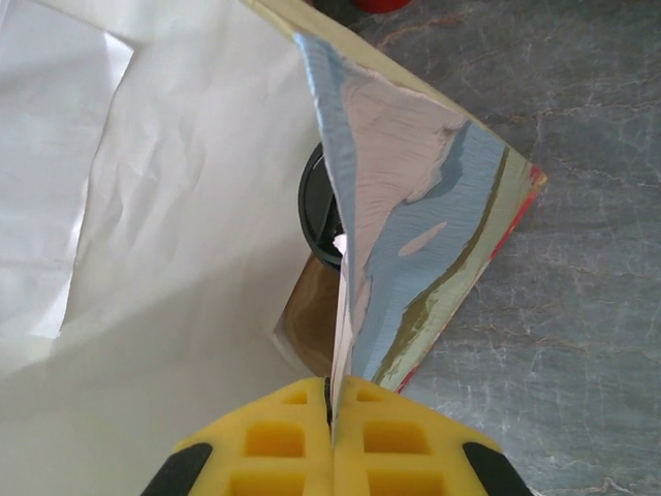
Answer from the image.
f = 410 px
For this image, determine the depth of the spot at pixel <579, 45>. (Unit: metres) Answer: ~0.303 m
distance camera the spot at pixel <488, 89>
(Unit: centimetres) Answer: ~32.9 cm
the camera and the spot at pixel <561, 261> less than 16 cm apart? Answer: nope
